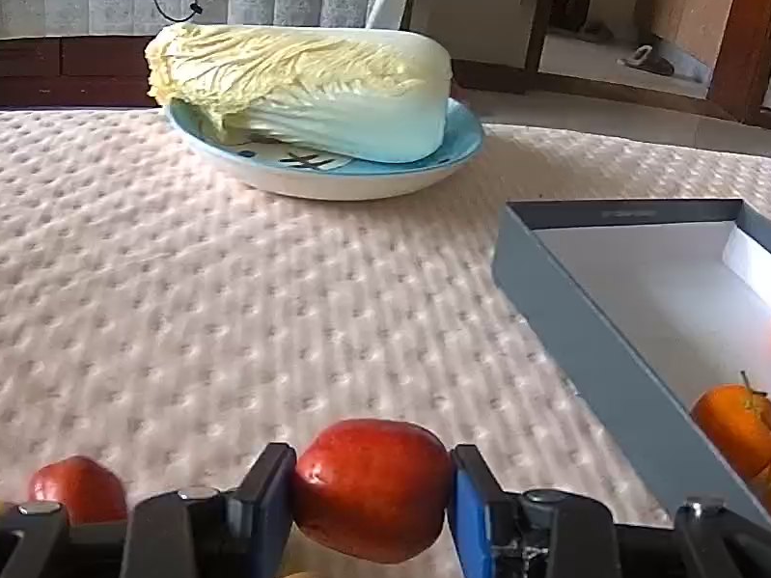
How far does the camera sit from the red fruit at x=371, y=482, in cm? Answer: Depth: 13.3cm.
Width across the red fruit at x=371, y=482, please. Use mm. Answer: The red fruit at x=371, y=482: about 30mm.
